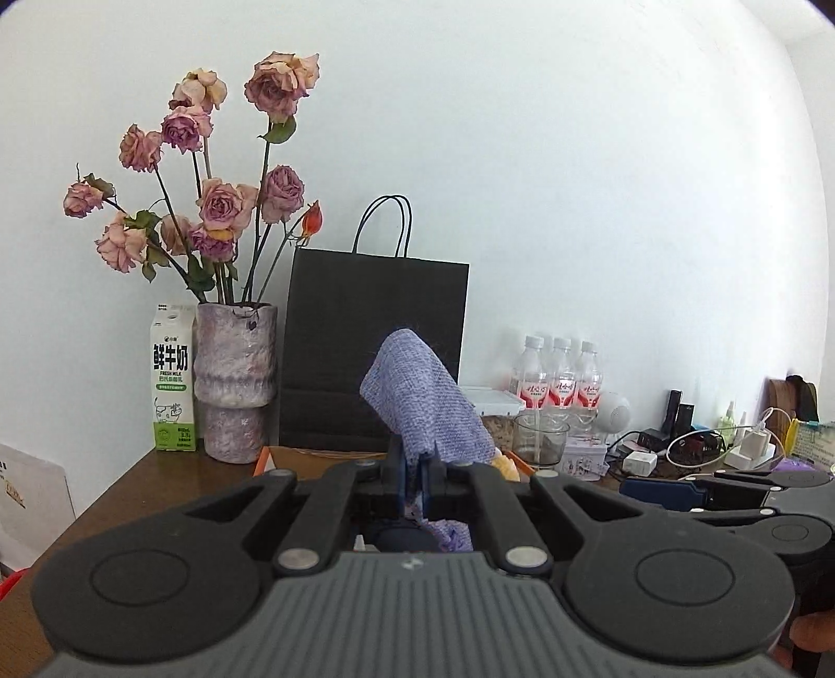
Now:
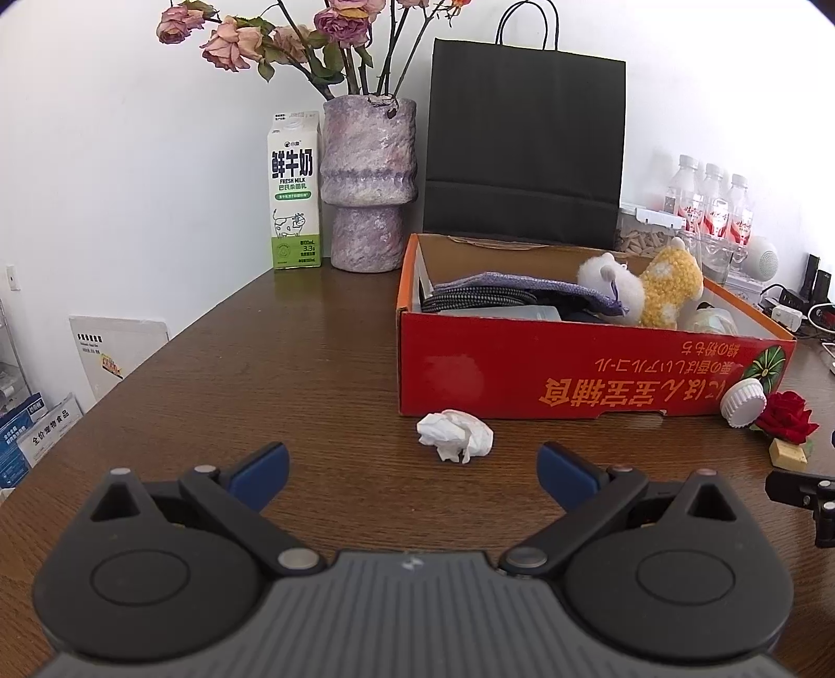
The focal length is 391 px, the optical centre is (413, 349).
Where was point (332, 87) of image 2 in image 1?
[205, 293]
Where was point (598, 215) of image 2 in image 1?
hidden
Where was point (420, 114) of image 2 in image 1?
[280, 318]
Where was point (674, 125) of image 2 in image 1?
[524, 305]
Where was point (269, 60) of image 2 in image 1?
[151, 261]
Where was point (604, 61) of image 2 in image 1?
[449, 265]
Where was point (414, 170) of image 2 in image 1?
[273, 373]
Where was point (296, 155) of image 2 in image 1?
[174, 350]
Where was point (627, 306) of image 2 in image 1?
hidden
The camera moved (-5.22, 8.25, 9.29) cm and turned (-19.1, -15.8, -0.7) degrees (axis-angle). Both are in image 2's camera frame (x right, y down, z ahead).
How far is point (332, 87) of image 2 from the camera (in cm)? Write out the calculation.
In image 1: (205, 293)
Lens distortion: too large to triangulate
Depth: about 43.7 cm
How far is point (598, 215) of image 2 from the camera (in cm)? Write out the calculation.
In image 1: hidden, so can't triangulate
Depth: about 44.2 cm
